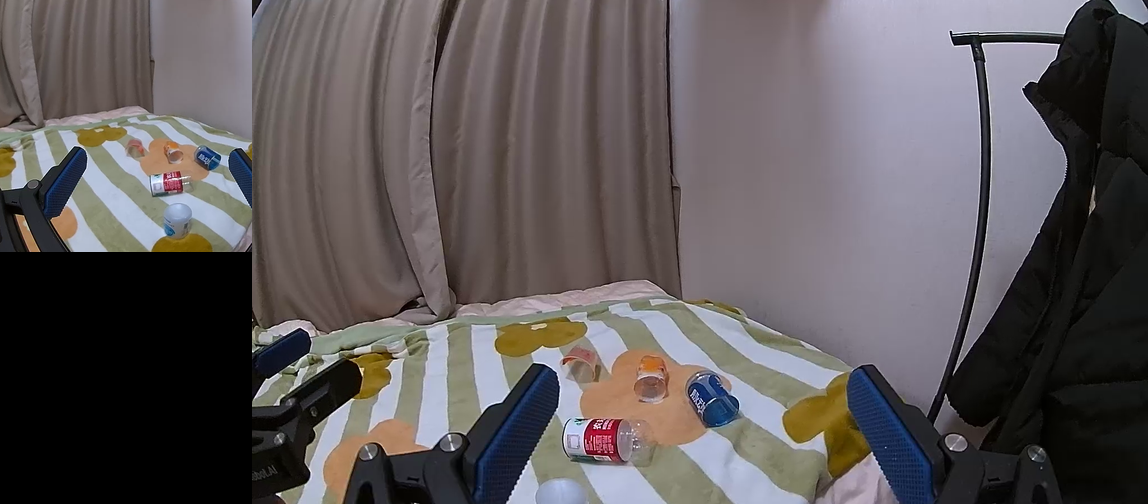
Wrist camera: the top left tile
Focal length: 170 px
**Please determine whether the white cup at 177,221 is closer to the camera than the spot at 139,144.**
yep

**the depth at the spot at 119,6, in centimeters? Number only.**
98.6

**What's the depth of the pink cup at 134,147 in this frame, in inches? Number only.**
26.3

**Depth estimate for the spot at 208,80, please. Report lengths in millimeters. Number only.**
816

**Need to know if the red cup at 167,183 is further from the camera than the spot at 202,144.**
nope

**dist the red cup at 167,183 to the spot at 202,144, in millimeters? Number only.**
312

